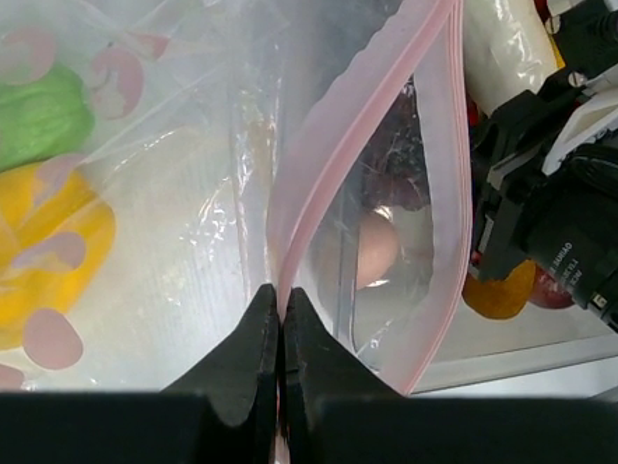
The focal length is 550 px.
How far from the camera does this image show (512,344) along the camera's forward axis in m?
0.375

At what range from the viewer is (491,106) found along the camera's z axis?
345 millimetres

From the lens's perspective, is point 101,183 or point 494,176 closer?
point 494,176

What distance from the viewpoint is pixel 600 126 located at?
0.189 m

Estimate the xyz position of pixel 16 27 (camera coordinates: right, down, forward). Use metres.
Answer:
(-0.157, -0.110, 0.285)

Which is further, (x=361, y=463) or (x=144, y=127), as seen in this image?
(x=144, y=127)

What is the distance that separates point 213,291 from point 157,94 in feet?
0.419

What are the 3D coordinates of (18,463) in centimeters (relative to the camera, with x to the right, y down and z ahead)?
(-1.6, 1.3, 3.0)

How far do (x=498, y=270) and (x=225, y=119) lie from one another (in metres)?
0.178

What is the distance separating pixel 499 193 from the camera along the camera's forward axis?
225 mm

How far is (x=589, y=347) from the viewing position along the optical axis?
0.393m

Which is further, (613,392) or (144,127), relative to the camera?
(613,392)

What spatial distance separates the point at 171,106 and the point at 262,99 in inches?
2.17

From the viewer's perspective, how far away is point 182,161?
0.326 meters

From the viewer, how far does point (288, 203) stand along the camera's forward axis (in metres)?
0.141

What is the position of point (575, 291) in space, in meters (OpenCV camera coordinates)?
(0.111, 0.025, 0.230)

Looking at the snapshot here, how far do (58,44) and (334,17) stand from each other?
158 mm

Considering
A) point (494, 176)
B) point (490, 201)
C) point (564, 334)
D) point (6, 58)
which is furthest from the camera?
point (564, 334)

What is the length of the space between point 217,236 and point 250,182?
41 mm

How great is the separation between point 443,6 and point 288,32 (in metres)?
0.201

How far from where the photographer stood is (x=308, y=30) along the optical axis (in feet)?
1.082

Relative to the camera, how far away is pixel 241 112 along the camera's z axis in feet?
1.086

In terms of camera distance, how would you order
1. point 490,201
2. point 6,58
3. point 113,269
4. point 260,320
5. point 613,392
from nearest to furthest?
1. point 260,320
2. point 490,201
3. point 6,58
4. point 113,269
5. point 613,392
